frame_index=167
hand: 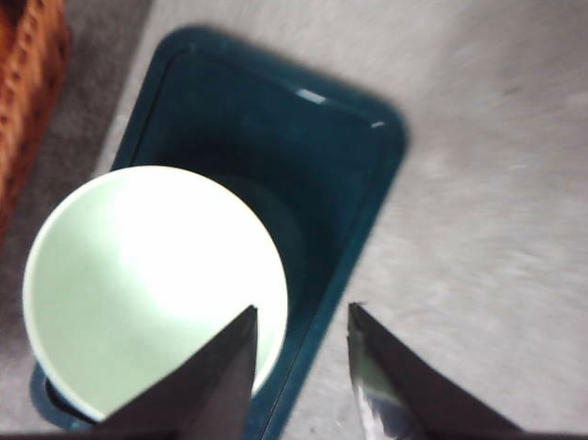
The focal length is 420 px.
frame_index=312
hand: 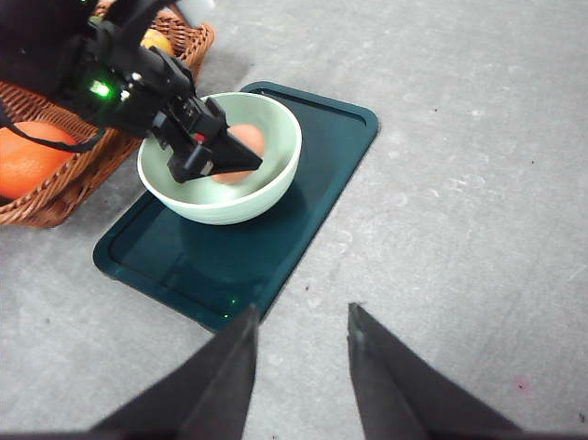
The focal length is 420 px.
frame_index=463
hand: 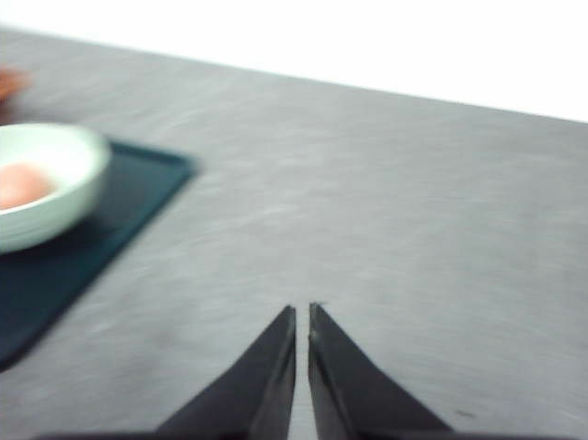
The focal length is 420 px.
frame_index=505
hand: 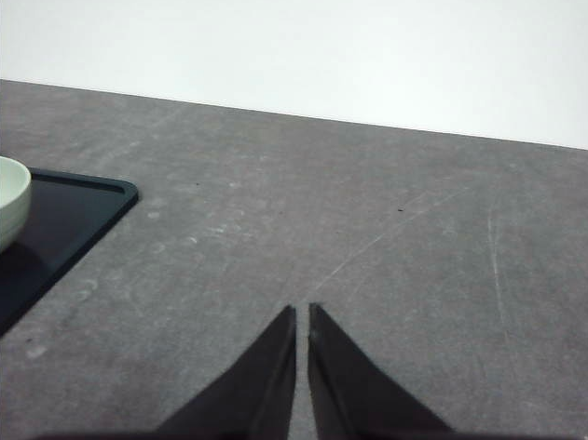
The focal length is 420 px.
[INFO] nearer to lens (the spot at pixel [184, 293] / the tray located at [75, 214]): the spot at pixel [184, 293]
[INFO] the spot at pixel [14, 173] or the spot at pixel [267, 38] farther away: the spot at pixel [267, 38]
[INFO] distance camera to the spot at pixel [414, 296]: 338 mm
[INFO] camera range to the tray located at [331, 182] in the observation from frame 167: 253 mm
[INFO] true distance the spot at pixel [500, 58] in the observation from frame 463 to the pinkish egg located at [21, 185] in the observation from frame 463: 628 mm
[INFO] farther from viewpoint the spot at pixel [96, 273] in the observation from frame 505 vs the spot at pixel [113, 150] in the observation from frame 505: the spot at pixel [113, 150] in the observation from frame 505
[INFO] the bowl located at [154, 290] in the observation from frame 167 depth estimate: 260 mm
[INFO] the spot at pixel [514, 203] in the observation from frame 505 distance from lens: 499 mm
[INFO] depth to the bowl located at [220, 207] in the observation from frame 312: 310 mm
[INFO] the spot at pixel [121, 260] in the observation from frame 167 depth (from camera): 247 mm
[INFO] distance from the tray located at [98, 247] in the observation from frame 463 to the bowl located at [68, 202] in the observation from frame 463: 47 mm
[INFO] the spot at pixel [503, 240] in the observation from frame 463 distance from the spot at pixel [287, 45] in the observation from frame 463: 465 mm
